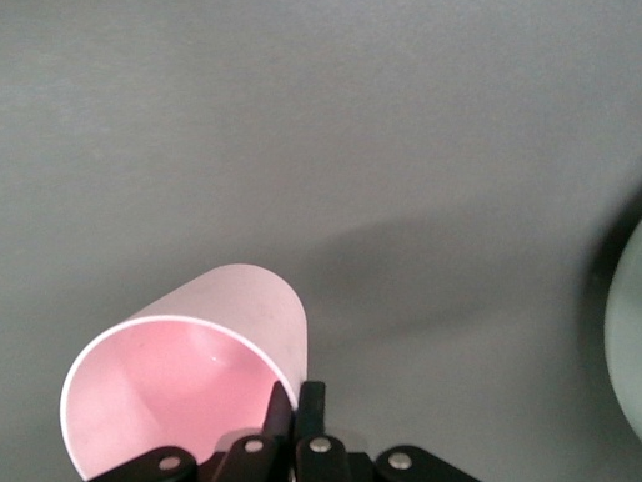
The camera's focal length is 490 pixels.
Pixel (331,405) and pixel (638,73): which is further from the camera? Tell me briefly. Pixel (331,405), I'd say.
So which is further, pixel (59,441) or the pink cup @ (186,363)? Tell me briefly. Pixel (59,441).
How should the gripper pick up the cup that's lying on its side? Pinch its rim gently with one finger inside and one outside, so the wall isn't crushed.
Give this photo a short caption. Pink cup by a black gripper
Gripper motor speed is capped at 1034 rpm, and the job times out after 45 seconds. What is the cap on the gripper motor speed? 1034 rpm
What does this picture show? A pink cup lies on its side on a plain grey surface beside black gripper fingers, with part of a pale, rounded object at the right edge.
